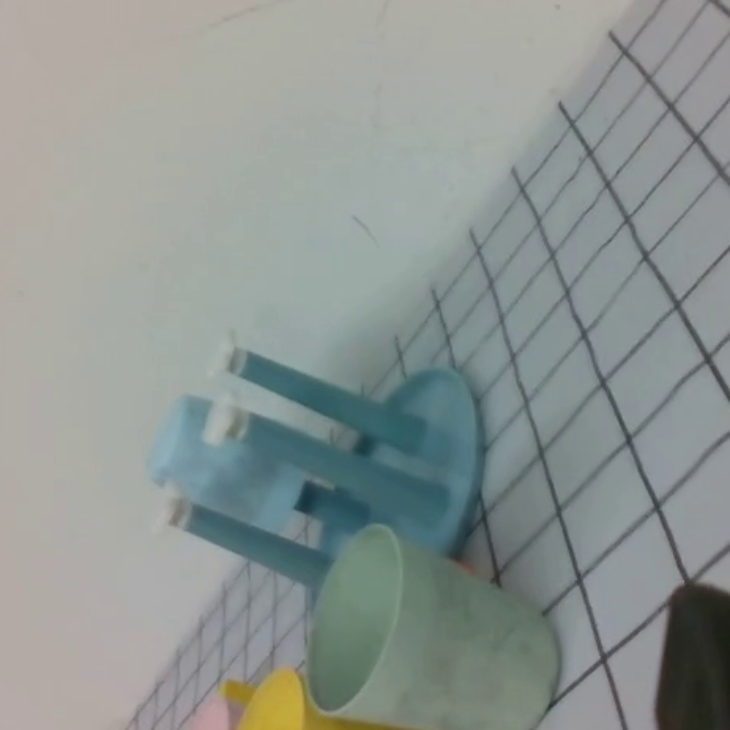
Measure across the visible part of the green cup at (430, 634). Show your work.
True span ≈ 9.9 cm
Edges: (312, 612), (560, 660)
Apparent span = √((560 − 312)² + (660 − 612)²) = 253 px
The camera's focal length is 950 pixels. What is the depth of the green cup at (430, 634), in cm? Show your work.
Depth = focal length × true span / apparent span = 950 × 9.9 / 253 = 37.2 cm
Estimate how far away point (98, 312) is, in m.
0.617
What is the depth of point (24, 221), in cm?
57.7
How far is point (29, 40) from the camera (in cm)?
51.6
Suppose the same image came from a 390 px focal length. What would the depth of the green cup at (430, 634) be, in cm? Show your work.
Depth = focal length × true span / apparent span = 390 × 9.9 / 253 = 15.3 cm
